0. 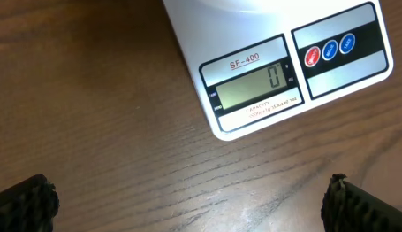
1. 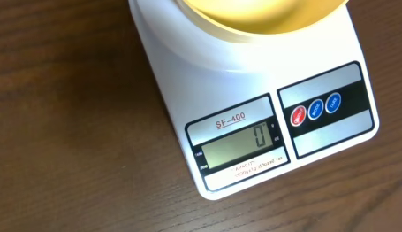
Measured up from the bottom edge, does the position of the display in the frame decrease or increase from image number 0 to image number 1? decrease
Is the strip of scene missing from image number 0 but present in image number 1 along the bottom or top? top
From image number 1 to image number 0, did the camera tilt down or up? down
